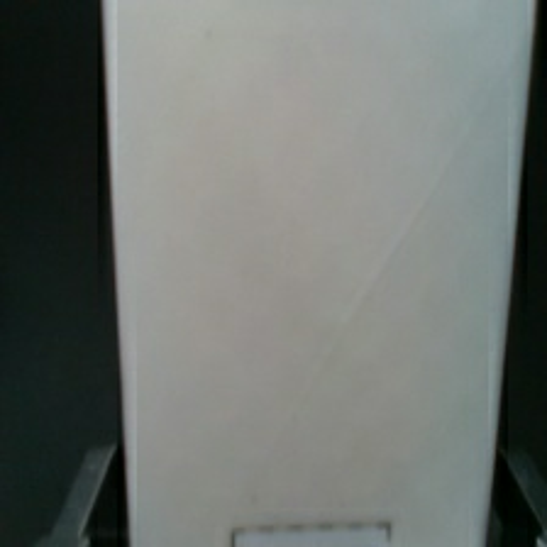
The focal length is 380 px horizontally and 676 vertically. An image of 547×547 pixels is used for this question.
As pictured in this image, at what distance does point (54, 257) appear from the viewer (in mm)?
267

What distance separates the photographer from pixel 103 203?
0.25 m

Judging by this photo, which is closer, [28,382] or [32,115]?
[32,115]

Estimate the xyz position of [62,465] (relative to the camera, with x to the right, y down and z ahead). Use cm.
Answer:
(-16.2, 8.3, 29.2)

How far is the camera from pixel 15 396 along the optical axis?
29.0 cm

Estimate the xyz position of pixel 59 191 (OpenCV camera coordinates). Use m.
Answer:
(-0.145, -0.029, 0.258)

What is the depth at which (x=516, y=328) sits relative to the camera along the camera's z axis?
218 mm

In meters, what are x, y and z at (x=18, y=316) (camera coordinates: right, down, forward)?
(-0.187, 0.019, 0.279)

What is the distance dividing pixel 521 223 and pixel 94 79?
252 mm

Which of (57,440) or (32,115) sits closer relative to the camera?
(32,115)

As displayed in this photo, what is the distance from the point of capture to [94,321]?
0.27 m

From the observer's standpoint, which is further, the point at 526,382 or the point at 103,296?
the point at 103,296

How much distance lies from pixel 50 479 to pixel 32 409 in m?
0.03

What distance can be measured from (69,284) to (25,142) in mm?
59

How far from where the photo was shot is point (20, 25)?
0.24m

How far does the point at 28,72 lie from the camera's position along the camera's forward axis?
9.74 inches

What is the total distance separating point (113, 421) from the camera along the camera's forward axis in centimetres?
27.9

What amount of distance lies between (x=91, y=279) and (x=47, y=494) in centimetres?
11.2

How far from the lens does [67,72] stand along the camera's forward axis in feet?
0.80

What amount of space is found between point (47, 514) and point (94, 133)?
17.8 cm

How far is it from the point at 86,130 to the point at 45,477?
15.9 centimetres
